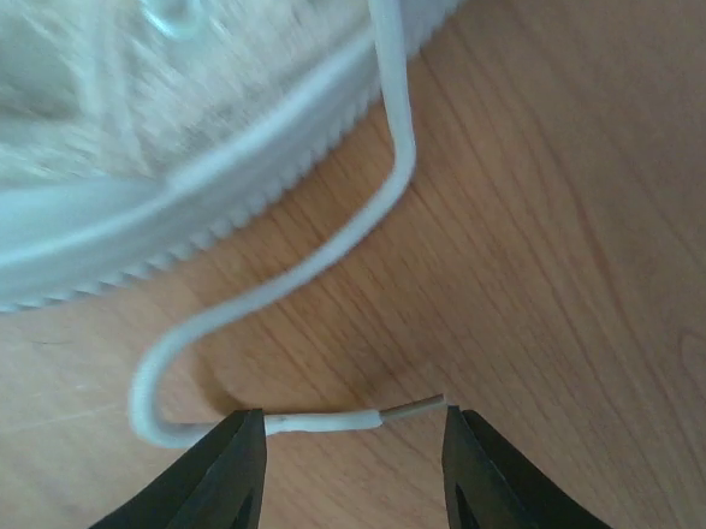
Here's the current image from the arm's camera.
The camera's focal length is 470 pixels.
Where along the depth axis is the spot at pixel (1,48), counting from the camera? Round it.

0.08 meters

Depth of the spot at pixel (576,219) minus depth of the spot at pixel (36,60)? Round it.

0.07 meters

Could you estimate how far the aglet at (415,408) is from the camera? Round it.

0.14 meters

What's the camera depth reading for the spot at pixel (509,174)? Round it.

0.14 meters

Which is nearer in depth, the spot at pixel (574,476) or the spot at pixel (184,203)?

the spot at pixel (184,203)

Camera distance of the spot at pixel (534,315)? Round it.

0.15 meters

